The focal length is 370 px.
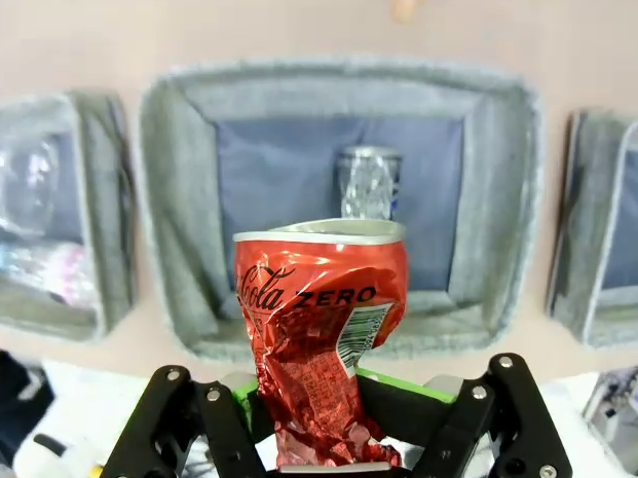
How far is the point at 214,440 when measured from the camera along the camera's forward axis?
0.271 feet

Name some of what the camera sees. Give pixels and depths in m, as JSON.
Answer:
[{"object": "can", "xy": [319, 330], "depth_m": 0.101}]

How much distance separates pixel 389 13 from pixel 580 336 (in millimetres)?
336

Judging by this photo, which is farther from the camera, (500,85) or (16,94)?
(16,94)

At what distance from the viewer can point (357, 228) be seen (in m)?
0.110

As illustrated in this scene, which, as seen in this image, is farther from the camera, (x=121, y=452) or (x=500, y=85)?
(x=500, y=85)

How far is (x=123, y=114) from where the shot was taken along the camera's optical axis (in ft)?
0.996

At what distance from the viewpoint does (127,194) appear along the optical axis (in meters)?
0.318

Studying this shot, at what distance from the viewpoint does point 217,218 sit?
12.78 inches

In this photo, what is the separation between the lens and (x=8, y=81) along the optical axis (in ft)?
0.943

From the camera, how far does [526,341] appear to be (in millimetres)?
370

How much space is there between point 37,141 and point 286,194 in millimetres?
272

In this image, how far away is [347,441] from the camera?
0.100m

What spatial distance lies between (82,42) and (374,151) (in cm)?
30.0

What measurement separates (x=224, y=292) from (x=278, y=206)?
0.319ft

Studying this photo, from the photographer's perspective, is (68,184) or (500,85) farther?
(68,184)

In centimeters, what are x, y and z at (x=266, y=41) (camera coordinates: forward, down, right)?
(28.7, -16.6, -4.4)

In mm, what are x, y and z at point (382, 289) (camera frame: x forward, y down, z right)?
(100, 14, 17)
